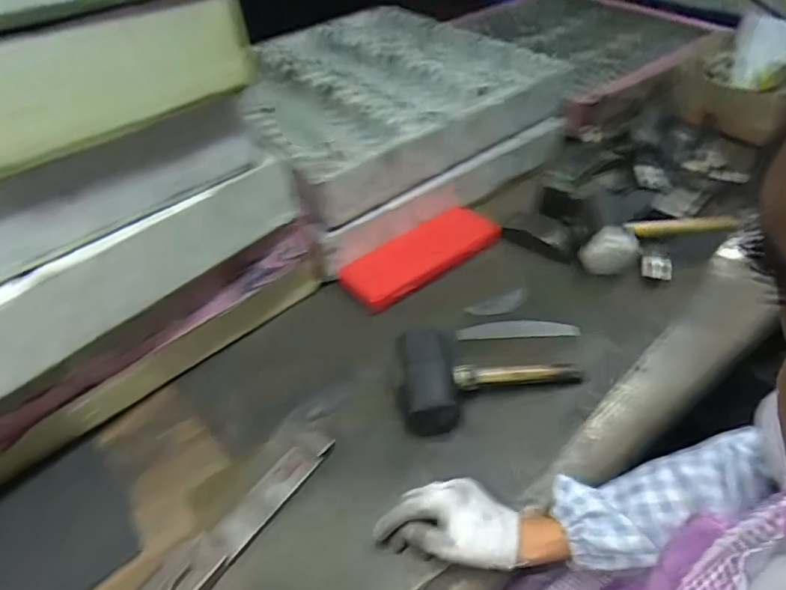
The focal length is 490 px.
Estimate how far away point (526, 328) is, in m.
0.672
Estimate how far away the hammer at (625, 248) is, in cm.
73.5
